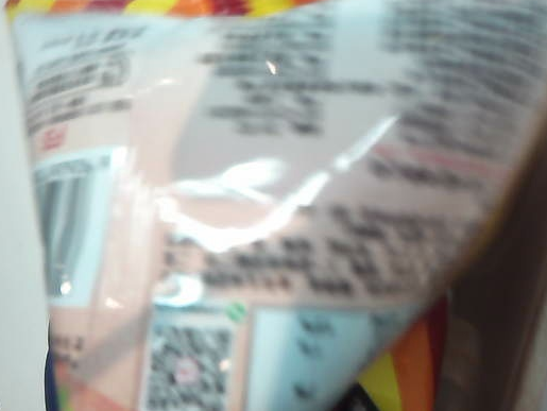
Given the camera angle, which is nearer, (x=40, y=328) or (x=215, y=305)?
(x=215, y=305)

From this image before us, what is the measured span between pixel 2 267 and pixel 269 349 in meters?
0.468

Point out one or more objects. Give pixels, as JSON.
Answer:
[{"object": "blurred printed panel", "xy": [293, 216]}]

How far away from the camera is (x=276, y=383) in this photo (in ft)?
0.205

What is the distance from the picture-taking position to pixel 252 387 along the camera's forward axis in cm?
6.2

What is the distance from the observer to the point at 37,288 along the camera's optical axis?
407 mm

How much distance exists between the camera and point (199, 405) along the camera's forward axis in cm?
6.2

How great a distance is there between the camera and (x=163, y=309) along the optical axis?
0.064m

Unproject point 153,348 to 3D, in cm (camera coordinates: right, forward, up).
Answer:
(-1.5, 6.3, -1.8)

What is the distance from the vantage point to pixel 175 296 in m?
0.064

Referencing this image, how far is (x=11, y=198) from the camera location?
42.6cm

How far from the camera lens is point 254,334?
0.204 feet

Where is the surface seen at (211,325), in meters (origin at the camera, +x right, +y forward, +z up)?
(-0.008, 0.063, -0.015)
